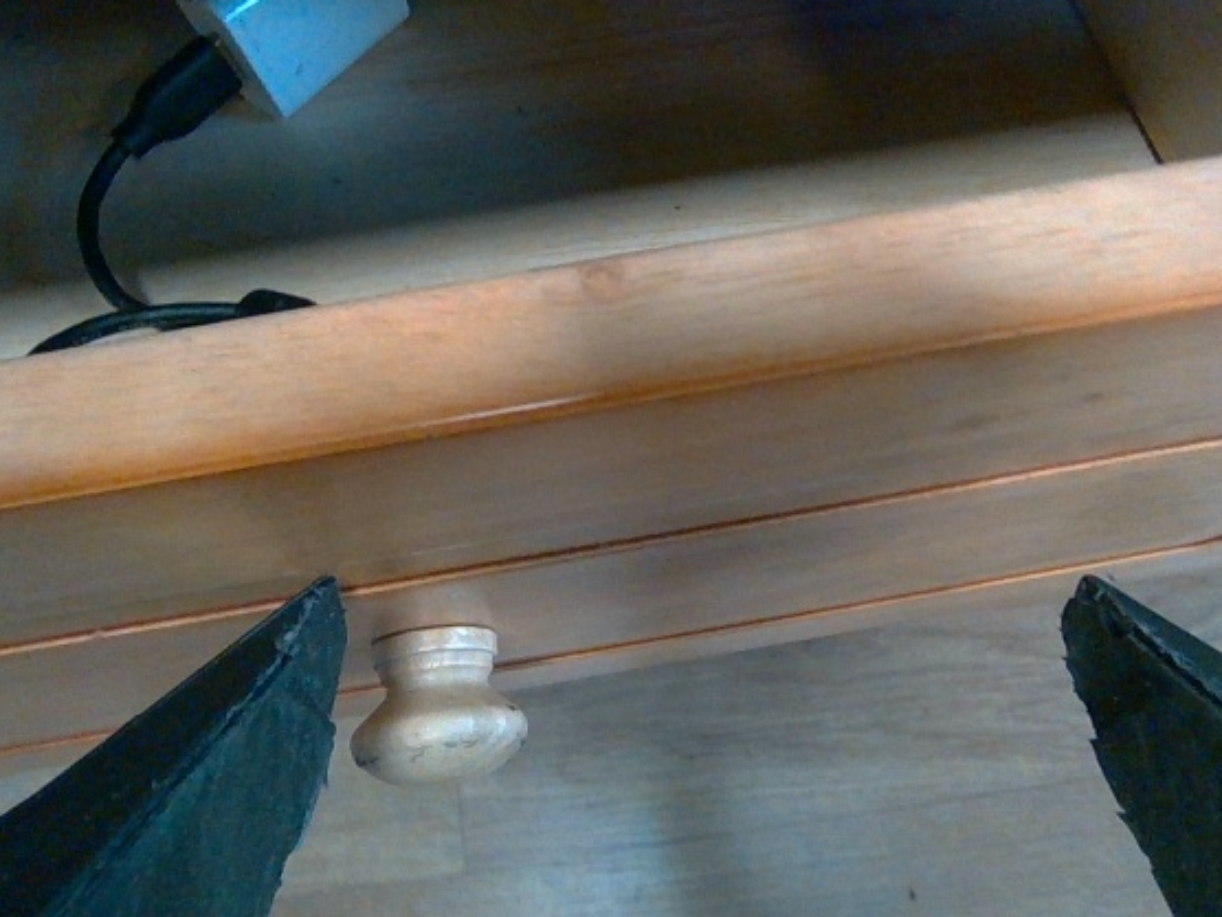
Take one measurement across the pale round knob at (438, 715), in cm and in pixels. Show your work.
Real span ≈ 2.1 cm
Opposite edges: (438, 627), (438, 781)
Span in the image = 781 - 627 = 154 px
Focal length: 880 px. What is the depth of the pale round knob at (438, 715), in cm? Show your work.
Depth = focal length · real span / span in the image = 880 · 2.1 / 154 = 12.0 cm
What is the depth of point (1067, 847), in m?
0.392
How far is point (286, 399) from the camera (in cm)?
7.3
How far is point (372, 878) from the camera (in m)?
0.405
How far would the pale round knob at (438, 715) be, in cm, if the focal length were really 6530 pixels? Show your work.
Depth = focal length · real span / span in the image = 6530 · 2.1 / 154 = 89.0 cm
